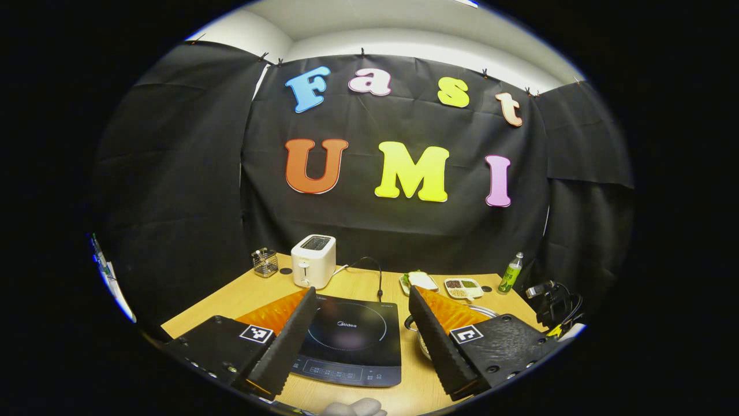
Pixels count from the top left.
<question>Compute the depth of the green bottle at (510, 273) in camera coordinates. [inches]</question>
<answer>Approximately 20.7 in.</answer>
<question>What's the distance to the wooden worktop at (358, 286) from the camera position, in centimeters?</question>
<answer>Somewhere near 68.1 cm.</answer>
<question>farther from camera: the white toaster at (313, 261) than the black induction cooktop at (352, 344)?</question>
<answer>Yes.</answer>
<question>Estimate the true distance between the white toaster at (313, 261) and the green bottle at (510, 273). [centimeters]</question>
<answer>About 74.8 cm.</answer>
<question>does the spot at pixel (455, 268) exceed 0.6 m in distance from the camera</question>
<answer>Yes.</answer>
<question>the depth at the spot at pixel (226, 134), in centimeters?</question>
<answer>66.5 cm from the camera.</answer>
